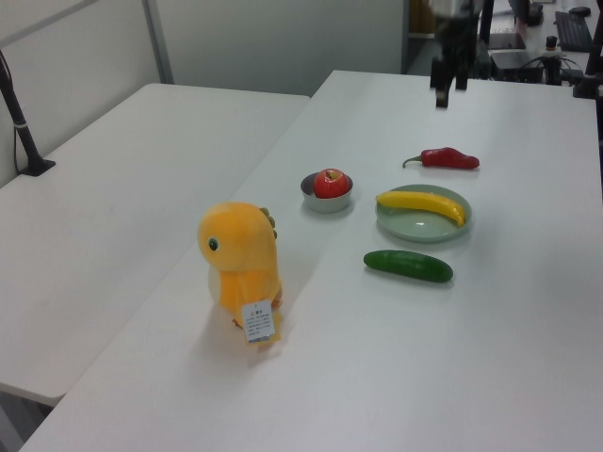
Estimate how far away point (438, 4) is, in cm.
97.8
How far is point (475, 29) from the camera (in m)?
1.00
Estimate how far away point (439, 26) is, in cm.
100.6
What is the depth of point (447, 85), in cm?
103.9
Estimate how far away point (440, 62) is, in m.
1.00
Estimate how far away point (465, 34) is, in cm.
99.6
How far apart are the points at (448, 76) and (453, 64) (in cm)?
2.2
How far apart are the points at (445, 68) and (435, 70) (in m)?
0.02
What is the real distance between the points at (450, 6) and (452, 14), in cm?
1.4
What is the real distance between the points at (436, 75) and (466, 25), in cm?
9.5
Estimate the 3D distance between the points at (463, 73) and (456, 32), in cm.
13.3
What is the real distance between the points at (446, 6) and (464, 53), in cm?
11.2
